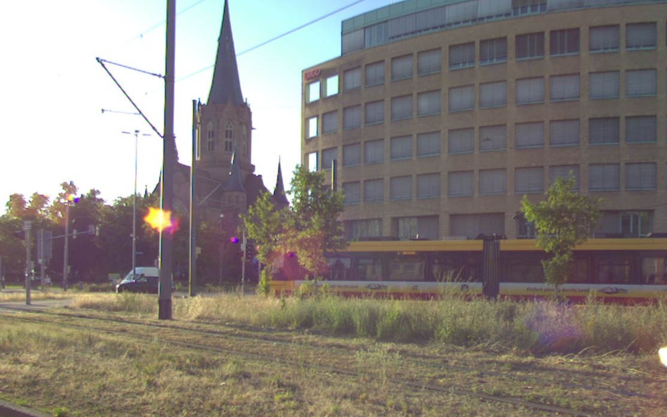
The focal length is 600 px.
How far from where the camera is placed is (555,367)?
8552 millimetres

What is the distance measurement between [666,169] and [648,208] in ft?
10.7

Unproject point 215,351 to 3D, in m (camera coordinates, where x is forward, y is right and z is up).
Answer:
(10.56, -2.10, -2.48)

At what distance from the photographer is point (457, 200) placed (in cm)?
5013

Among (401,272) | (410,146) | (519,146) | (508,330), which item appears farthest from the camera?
(410,146)

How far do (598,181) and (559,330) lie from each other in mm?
39730

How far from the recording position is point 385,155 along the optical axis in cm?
5438

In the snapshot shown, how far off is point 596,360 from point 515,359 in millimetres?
1183

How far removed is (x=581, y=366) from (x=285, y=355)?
4657mm

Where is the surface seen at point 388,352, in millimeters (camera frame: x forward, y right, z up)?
(10512, 987, -2501)

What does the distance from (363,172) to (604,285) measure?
1220 inches

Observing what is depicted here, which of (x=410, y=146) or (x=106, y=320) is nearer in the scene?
(x=106, y=320)

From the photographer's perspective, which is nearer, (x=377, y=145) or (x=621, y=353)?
(x=621, y=353)

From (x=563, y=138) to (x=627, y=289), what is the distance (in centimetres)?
2318

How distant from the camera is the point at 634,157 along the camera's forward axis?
45776 mm

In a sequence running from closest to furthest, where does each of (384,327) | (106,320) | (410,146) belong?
(384,327), (106,320), (410,146)

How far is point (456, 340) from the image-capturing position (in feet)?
36.8

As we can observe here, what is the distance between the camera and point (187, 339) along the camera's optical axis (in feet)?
40.2

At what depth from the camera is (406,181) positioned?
2088 inches

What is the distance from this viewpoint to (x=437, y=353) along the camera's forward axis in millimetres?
10249

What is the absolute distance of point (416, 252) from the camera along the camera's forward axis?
101 ft

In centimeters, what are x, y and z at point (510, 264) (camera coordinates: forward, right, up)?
(2877, 861, -265)

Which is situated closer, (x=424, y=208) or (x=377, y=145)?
(x=424, y=208)
